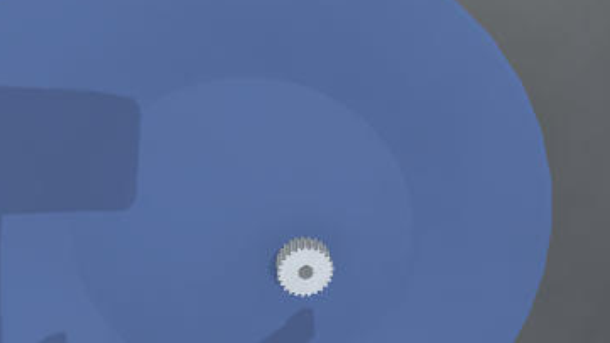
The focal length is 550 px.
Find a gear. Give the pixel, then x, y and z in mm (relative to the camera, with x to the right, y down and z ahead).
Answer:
(306,274), at (1, 41, 218)

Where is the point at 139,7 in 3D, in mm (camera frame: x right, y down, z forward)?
(-51, -50, 172)

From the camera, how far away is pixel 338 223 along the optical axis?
21.9cm

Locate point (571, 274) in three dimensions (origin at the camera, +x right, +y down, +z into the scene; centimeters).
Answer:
(12.4, 4.8, 24.6)

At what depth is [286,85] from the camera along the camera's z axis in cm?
19.7

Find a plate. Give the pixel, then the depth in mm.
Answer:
(179, 191), 207 mm

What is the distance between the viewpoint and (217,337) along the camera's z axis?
0.755ft

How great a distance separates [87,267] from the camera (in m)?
0.213

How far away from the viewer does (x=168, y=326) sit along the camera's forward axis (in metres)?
0.226

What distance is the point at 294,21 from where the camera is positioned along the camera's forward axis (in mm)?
182

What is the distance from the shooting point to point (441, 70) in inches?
7.41

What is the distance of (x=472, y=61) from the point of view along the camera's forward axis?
18.4 cm
